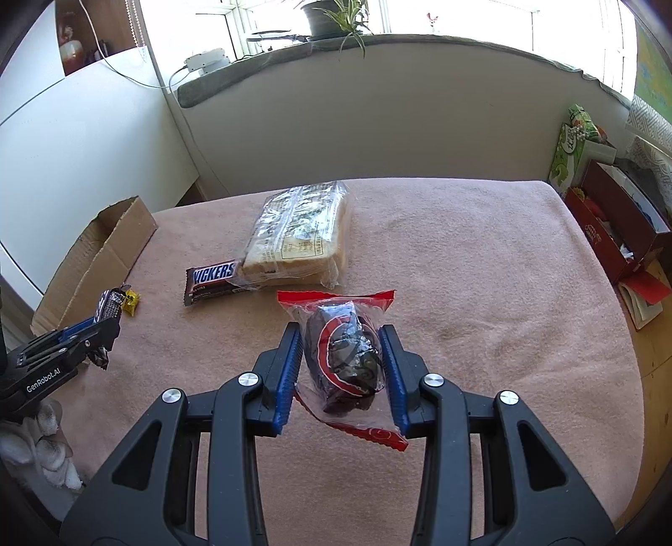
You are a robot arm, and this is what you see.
1. Please tell me the depth of the spot at (434, 282) as seen from the camera. Measure in centimeters. Digits only.
19.9
2. How far is the spot at (292, 204) to the spot at (496, 193)? Measure in centimeters. Digits only.
23.1
3. Estimate depth: the spot at (501, 171). Measure in centimeters. Digits only.
64.5
4. What's the distance between the spot at (270, 114) and the spot at (501, 171)? Measure in centimeters. Digits only.
69.6
